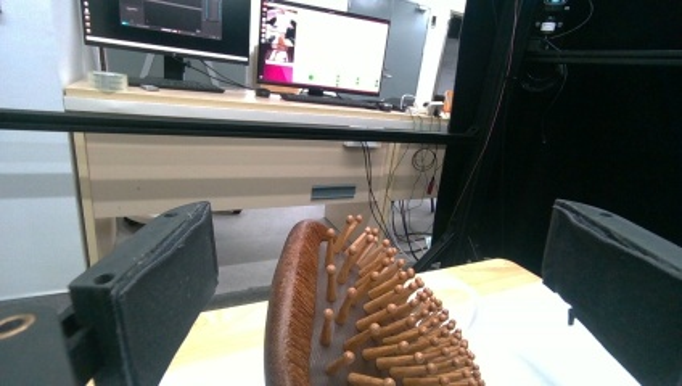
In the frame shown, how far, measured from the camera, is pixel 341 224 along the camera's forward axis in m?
1.929

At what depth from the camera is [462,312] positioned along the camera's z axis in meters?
0.416

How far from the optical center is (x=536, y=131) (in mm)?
1326

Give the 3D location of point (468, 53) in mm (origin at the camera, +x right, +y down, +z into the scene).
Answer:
(448, -492, 1224)

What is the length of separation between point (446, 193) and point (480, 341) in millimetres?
1096

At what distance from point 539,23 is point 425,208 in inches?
36.35

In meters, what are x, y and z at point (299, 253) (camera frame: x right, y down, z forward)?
(-0.014, 0.020, 0.117)

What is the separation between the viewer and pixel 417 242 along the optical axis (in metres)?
1.809

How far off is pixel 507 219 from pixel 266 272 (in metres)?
1.043

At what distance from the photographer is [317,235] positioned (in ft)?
0.434

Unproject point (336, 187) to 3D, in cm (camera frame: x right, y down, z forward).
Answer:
(-2.0, -2.6, 151.6)

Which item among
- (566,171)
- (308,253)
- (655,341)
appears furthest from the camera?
(566,171)

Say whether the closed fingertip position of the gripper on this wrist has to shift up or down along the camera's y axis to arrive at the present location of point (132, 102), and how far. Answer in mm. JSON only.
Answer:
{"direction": "up", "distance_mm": 279}

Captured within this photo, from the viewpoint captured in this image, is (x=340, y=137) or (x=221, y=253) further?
(x=221, y=253)

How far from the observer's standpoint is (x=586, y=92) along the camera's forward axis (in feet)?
3.829

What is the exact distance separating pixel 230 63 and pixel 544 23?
1233 mm

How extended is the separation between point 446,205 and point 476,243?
211 mm

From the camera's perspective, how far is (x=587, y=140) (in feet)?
3.874

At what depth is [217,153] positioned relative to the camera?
124.7 cm

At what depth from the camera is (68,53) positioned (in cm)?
104.5

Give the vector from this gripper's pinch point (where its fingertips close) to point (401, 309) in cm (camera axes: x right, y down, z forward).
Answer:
(1.0, 3.0, -0.2)

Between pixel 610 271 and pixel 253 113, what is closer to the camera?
pixel 610 271

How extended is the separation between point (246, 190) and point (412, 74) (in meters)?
4.049

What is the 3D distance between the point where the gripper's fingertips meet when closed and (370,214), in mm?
1538

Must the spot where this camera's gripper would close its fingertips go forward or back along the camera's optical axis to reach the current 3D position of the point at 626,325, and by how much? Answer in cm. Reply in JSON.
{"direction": "back", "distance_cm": 4.3}

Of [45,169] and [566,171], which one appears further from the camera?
[566,171]

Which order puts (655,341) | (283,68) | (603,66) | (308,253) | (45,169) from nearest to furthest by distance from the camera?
1. (655,341)
2. (308,253)
3. (45,169)
4. (603,66)
5. (283,68)
